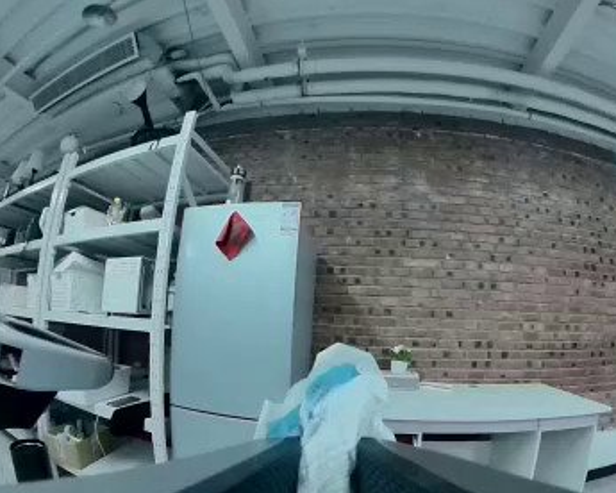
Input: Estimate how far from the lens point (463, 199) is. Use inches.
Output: The depth is 60.8 in.
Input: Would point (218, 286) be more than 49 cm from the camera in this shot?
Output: Yes
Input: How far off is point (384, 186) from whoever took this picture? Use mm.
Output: Roughly 1659 mm from the viewpoint.
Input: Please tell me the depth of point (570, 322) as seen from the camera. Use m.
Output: 1.192 m from the camera.
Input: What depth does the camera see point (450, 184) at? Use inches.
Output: I'd say 62.5 in.
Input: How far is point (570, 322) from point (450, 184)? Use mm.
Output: Best guess: 1164 mm.
